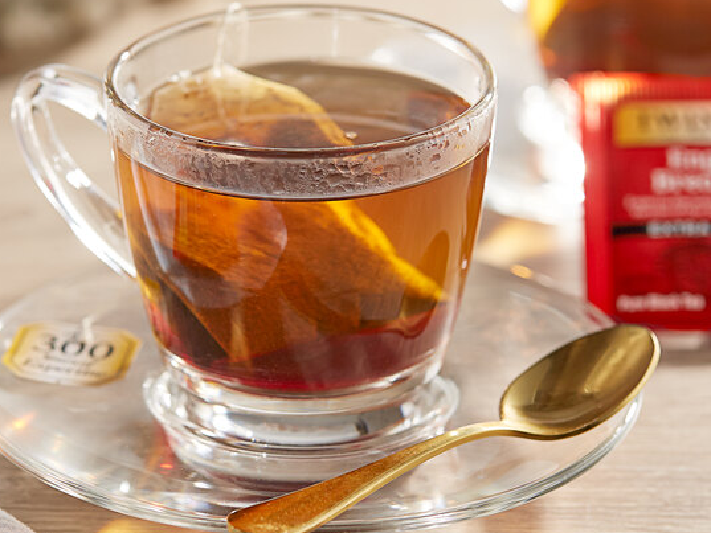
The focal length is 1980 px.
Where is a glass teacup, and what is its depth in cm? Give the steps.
Position in the image: (284, 225)
Endpoints: (220, 15), (343, 467)
Apparent size = √((343 - 220)² + (467 - 15)²) = 468 px
Physical size ≈ 9.7 cm
Distance from the camera = focal length · physical size / apparent size = 1980 · 9.7 / 468 = 41.0 cm
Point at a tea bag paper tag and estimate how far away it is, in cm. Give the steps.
Position in the image: (70, 353)
Endpoints: (4, 353), (137, 352)
Apparent size = √((137 - 4)² + (353 - 352)²) = 133 px
Physical size ≈ 2.9 cm
Distance from the camera = focal length · physical size / apparent size = 1980 · 2.9 / 133 = 43.2 cm
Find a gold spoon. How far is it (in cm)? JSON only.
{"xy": [522, 411], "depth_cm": 41.1}
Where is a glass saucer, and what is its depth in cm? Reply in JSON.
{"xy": [182, 496], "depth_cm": 38.8}
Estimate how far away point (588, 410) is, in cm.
40.7
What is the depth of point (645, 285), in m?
0.47
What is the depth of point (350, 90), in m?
0.44
